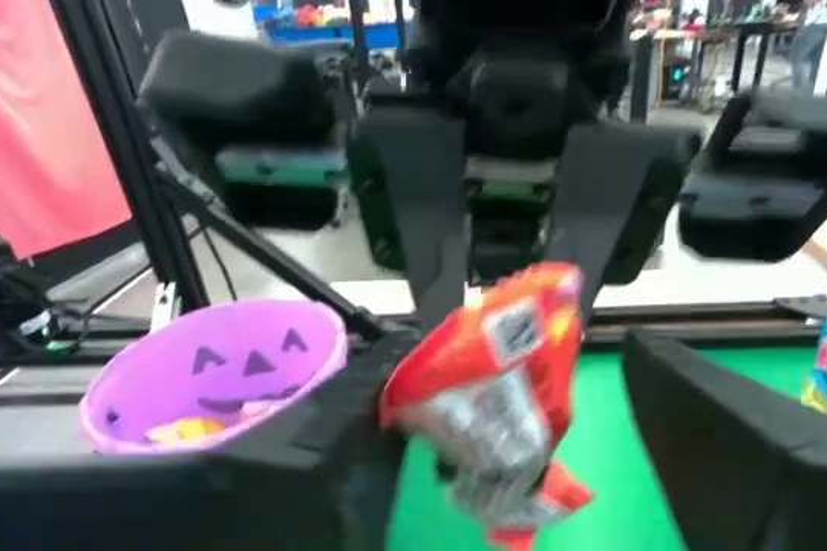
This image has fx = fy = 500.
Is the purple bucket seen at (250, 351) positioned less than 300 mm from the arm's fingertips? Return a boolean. false
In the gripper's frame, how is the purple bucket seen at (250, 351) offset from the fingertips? 208 mm left / 167 mm down / 295 mm forward
